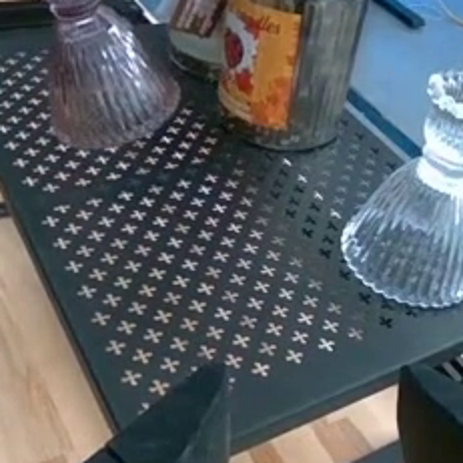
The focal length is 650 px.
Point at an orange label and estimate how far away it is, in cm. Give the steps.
Pixel: (261, 35)
Edge pixels: (250, 120), (265, 7)
Size in the image = sqrt((265 - 250)^2 + (120 - 7)^2) = 114 px
Physical size ≈ 6.0 cm
Distance = focal length * physical size / size in the image = 650 * 6.0 / 114 = 34.2 cm
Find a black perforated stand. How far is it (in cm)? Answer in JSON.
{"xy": [181, 225], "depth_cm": 30.9}
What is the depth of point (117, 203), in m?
0.312
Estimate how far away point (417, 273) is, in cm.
28.9
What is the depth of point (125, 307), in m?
0.266
